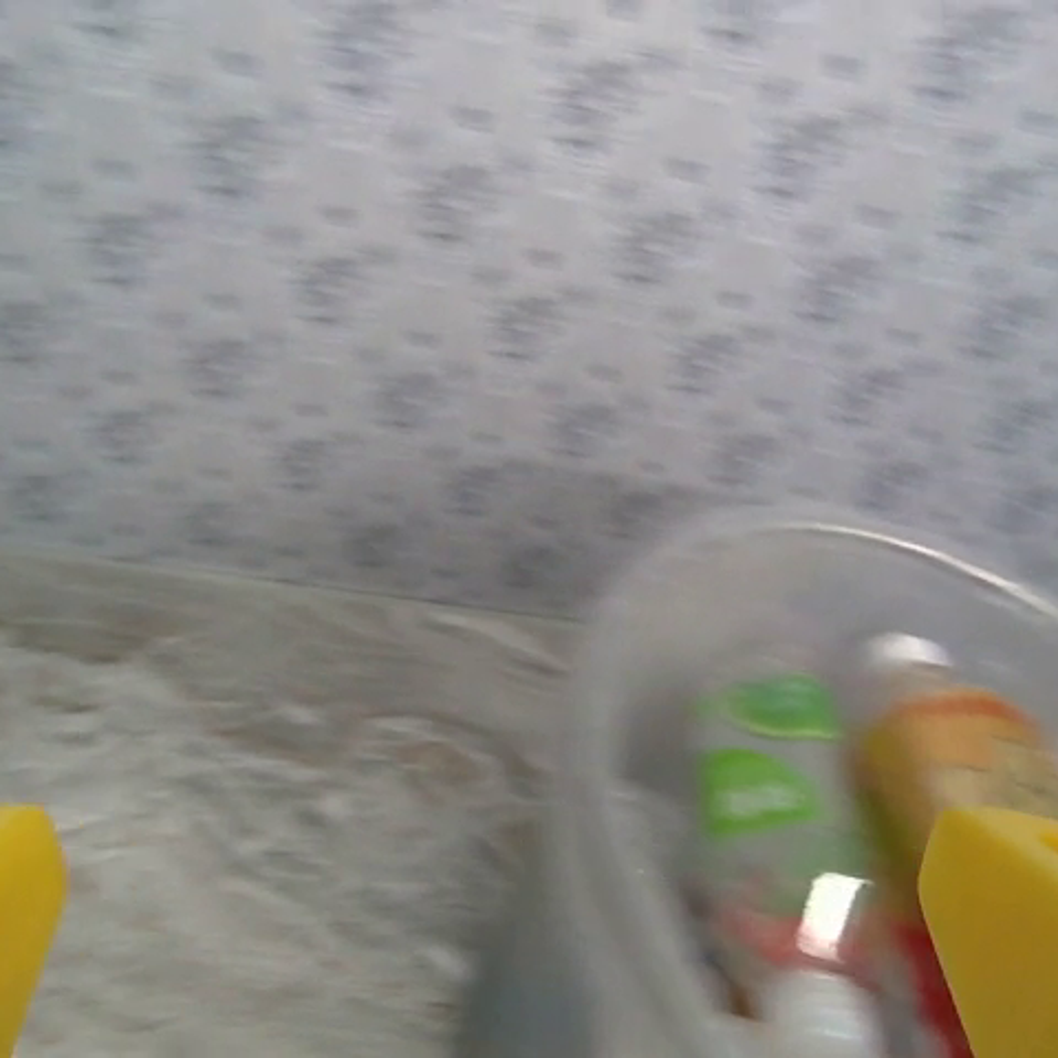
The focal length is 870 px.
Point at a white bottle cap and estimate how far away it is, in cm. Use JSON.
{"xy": [816, 1015], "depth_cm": 26.2}
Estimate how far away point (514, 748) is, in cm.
57.4
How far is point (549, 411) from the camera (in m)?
0.559
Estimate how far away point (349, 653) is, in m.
0.600
